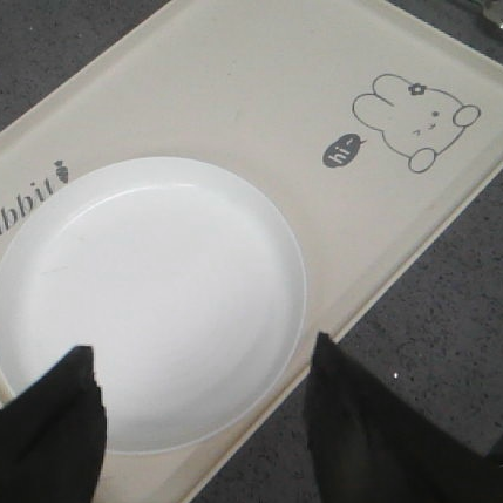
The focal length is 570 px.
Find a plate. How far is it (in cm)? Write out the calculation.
Position in the image: (157, 263)
Edge pixels: (26, 222), (275, 377)
Apparent size = √((275 - 26)² + (377 - 222)²) = 293 px
Real size ≈ 17.8 cm
Distance from the camera = focal length · real size / apparent size = 570 · 17.8 / 293 = 34.6 cm
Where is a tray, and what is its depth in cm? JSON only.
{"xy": [368, 123], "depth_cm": 39.0}
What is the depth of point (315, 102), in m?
0.40
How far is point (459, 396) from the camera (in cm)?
31.0
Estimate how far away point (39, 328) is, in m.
0.35
